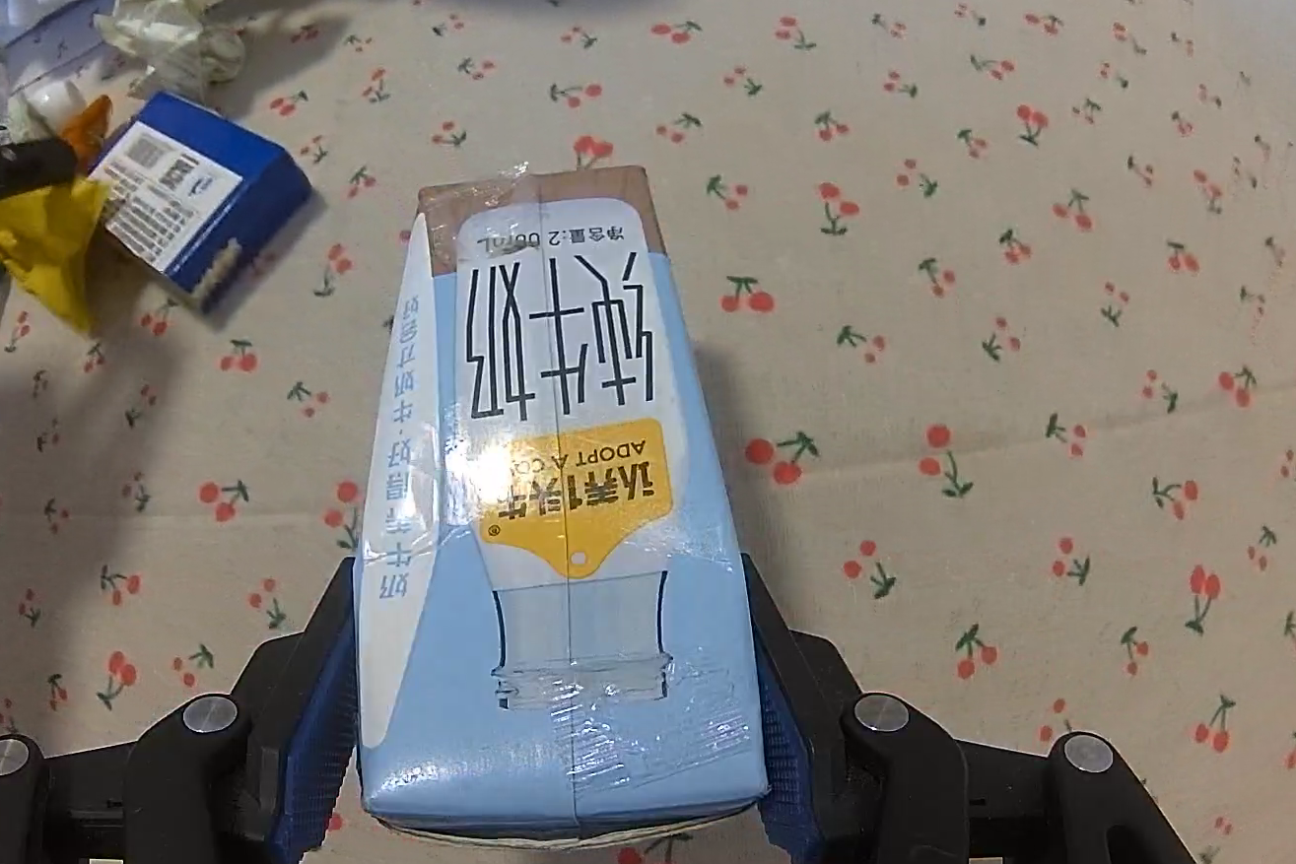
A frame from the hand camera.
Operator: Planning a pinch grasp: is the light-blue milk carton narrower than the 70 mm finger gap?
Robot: Yes.
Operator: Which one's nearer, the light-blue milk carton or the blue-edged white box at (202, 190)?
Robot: The light-blue milk carton.
